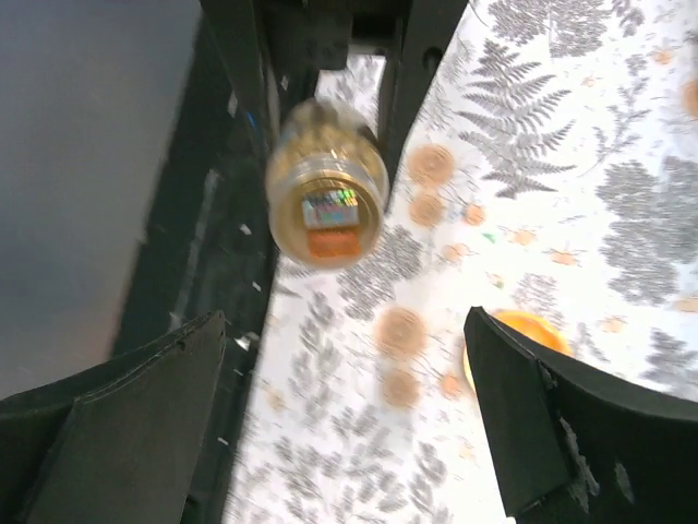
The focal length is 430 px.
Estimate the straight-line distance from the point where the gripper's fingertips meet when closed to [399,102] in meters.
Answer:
0.097

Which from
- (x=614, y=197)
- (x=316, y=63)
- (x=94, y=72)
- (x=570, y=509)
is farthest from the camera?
(x=94, y=72)

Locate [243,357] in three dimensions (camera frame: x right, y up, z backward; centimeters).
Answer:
(-8.6, -7.4, -35.0)

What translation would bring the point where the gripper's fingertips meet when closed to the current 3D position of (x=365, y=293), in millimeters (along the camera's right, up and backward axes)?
(15, -2, -200)

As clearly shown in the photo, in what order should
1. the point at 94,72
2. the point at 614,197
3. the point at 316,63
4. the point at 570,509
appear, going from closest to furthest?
the point at 570,509 → the point at 316,63 → the point at 614,197 → the point at 94,72

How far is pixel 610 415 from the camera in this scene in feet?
0.221

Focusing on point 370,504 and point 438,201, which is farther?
point 438,201

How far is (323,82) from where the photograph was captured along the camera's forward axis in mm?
401

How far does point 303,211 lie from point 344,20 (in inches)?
3.96

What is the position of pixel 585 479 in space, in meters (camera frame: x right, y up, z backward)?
(0.041, -0.037, -0.075)

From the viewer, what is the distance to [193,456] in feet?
0.392

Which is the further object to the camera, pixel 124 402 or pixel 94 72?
pixel 94 72

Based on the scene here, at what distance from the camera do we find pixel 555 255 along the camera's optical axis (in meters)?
0.340

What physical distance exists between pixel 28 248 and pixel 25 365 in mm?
107

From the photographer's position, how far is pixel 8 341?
375 millimetres

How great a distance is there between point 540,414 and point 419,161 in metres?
0.306

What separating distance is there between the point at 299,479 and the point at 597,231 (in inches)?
11.90

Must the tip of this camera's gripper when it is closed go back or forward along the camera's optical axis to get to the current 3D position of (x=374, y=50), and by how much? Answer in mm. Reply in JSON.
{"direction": "forward", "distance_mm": 68}

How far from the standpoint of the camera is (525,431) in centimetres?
10.0

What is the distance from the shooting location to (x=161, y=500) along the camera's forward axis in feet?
0.326

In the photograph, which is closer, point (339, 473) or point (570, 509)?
point (570, 509)

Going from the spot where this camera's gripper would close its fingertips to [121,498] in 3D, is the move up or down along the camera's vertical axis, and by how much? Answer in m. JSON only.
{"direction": "down", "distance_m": 0.026}

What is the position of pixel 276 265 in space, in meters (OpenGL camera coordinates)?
(-0.062, 0.001, -0.365)

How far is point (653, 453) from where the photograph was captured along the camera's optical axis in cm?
5.8

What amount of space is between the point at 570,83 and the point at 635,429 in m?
0.394

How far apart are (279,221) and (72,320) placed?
1.053ft

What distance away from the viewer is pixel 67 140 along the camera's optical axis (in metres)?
0.419
